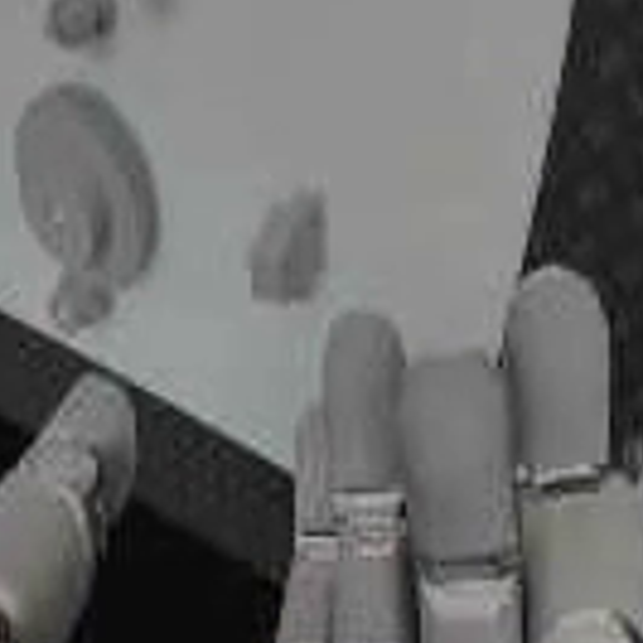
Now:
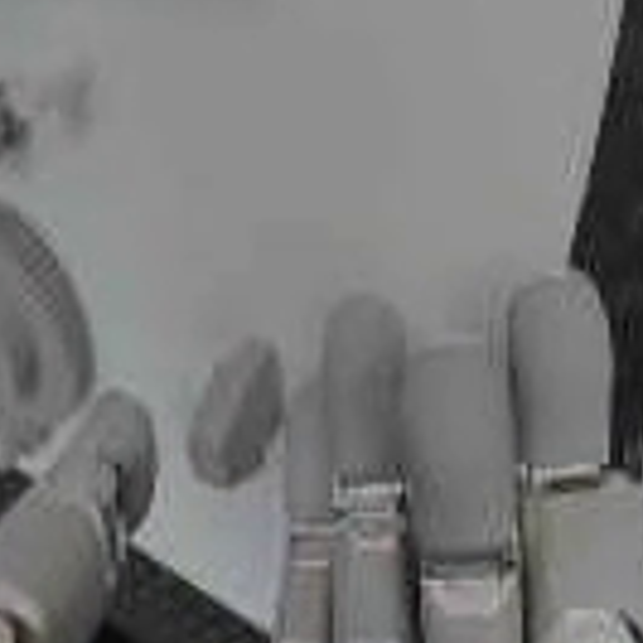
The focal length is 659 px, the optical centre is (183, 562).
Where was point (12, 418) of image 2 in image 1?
[78, 285]
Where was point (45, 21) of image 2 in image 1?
out of view
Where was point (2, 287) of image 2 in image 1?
[82, 159]
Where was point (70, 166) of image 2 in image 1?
[153, 50]
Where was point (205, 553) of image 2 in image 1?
[252, 409]
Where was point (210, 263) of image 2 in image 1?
[270, 129]
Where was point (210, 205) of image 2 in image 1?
[272, 78]
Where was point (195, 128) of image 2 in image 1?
[263, 14]
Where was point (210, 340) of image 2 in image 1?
[267, 198]
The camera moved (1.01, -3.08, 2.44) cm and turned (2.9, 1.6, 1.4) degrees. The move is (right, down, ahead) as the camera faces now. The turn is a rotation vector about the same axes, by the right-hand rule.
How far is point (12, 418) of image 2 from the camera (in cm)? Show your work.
In image 1: (78, 285)
Lens distortion: too large to triangulate
Depth ≈ 20.7 cm
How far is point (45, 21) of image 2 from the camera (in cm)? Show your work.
In image 1: out of view, so can't triangulate
Depth ≈ 11.8 cm
